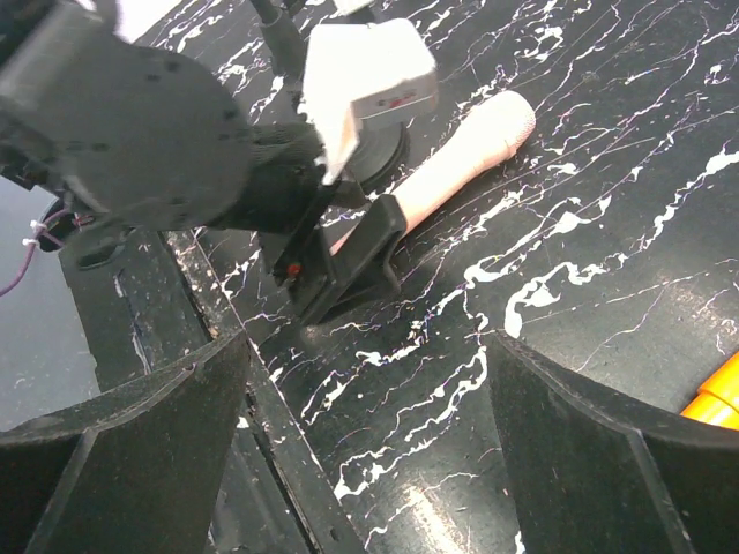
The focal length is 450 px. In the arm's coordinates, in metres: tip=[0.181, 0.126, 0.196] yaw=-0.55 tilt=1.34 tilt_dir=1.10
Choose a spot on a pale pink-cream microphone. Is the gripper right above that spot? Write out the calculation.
Pale pink-cream microphone: pixel (497, 126)
Going straight down, the gripper lands at: (461, 426)
Offset right in the image ≈ 0.054 m
Offset up in the image ≈ 0.208 m
Image right, in the arm's axes = (cos(yaw), sin(yaw)) = (cos(-0.55), sin(-0.55)) = (0.853, -0.523)
Image up, in the arm's axes = (-sin(yaw), cos(yaw)) = (0.523, 0.853)
Move = offset right * image right + offset up * image up = 0.054 * (0.853, -0.523) + 0.208 * (0.523, 0.853) = (0.155, 0.149) m
New position = tip + move = (0.181, 0.126) + (0.155, 0.149) = (0.336, 0.275) m
Length of the move = sqrt(0.155^2 + 0.149^2) = 0.215 m
Lined up (within 0.02 m)? 0.215 >= 0.02, so no
